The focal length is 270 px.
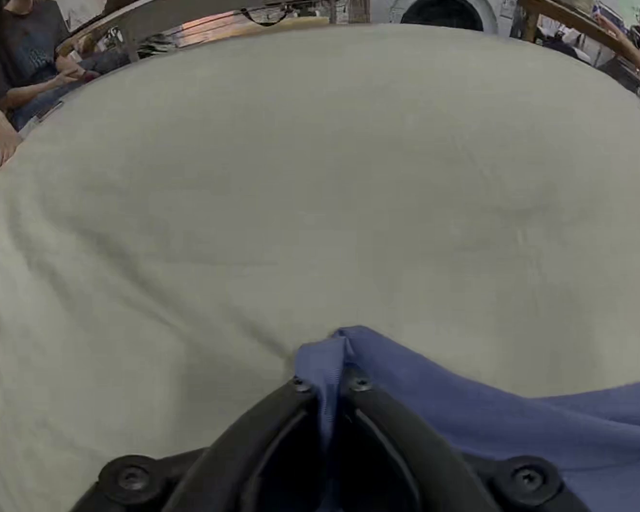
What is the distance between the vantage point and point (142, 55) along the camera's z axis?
29.20 inches

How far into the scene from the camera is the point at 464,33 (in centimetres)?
45.6

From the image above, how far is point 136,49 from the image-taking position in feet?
2.27

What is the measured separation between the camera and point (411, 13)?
673mm
